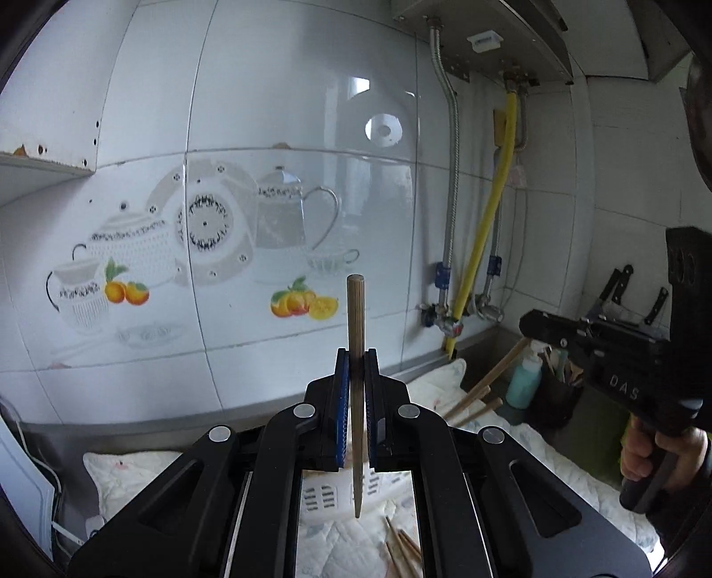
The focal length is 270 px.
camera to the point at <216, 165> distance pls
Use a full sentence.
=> The camera is separated from the point at <216, 165> by 10.4in.
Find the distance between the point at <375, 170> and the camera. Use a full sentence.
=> The point at <375, 170> lies at roughly 14.4in from the camera.
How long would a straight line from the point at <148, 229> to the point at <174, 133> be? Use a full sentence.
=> A string stretched from the point at <148, 229> to the point at <174, 133> would measure 4.5in.
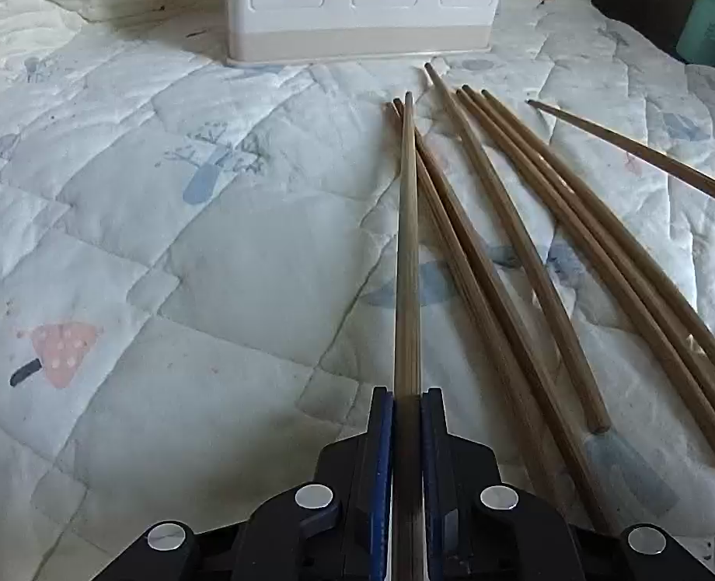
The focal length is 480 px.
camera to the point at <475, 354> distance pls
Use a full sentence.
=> The camera is separated from the point at <475, 354> by 6.1in.
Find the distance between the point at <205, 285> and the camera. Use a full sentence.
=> The point at <205, 285> lies at roughly 6.5in from the camera.
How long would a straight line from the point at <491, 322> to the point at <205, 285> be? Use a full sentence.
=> A string stretched from the point at <491, 322> to the point at <205, 285> would measure 4.0in.
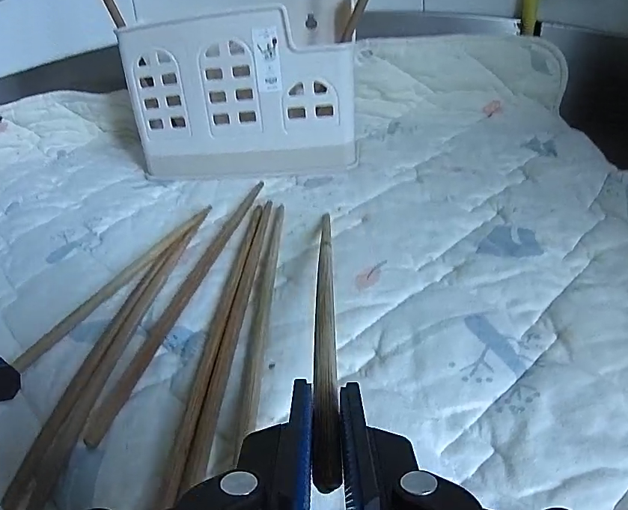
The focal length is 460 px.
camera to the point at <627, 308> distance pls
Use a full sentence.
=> The camera is separated from the point at <627, 308> by 8.6in.
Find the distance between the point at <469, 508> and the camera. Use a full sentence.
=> The point at <469, 508> lies at roughly 2.5in from the camera.
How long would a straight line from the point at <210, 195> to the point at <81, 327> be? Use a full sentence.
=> A string stretched from the point at <210, 195> to the point at <81, 327> would measure 6.1in.
